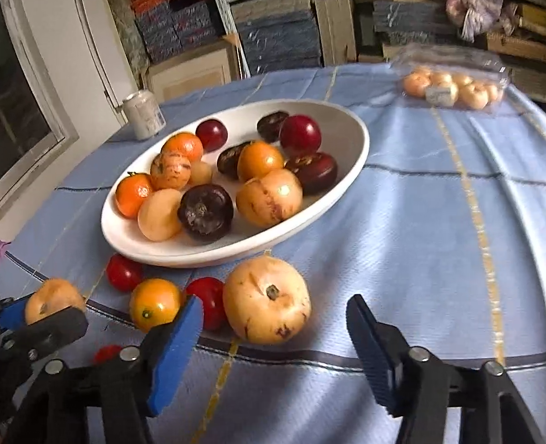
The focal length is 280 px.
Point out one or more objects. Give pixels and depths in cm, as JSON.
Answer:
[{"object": "blue checked tablecloth", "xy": [479, 250], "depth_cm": 14.7}, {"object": "similar tan fruit", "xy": [266, 300], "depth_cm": 12.8}]

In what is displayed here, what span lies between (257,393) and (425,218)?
161 mm

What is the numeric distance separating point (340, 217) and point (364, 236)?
25mm

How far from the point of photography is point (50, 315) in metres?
0.10

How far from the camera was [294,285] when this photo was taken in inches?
5.34

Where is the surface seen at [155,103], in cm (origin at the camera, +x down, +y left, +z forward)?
(-22.3, 22.0, 44.9)

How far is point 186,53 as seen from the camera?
1.26 meters

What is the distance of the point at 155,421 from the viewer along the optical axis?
0.384 feet

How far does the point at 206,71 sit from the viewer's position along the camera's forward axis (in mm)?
1231

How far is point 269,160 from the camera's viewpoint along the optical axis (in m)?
0.21

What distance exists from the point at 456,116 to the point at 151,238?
373 mm

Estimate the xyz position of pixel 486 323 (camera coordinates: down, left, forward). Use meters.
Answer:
(0.056, -0.121, 0.112)

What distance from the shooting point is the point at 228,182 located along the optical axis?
0.842 ft

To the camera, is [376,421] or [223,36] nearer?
[376,421]

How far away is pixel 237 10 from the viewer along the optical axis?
3.499 feet

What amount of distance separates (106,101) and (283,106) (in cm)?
143.3

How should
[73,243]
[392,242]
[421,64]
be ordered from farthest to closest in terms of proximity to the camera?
[421,64] → [73,243] → [392,242]

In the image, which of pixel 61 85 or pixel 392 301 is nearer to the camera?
pixel 392 301
